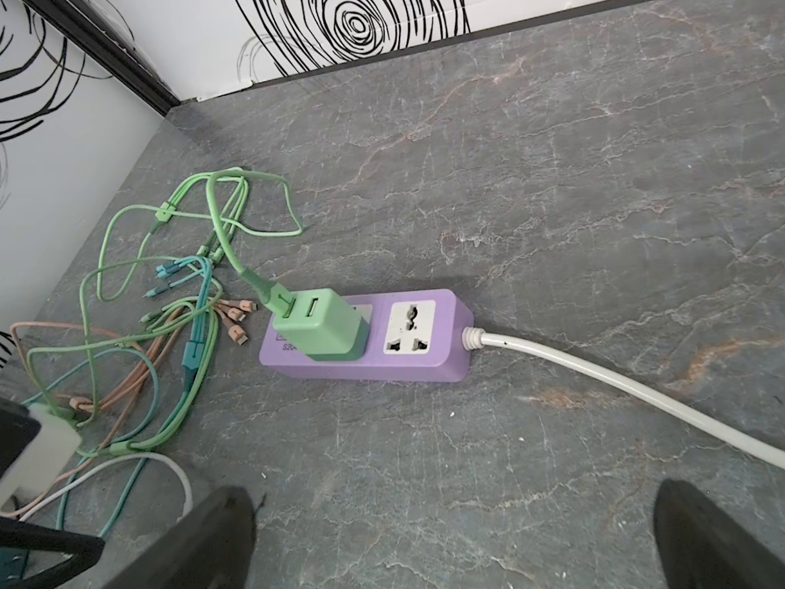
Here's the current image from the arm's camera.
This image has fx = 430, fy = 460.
What is the separation between the fingertips and the purple power strip seen at (442, 365)? Close to 6.6 inches.
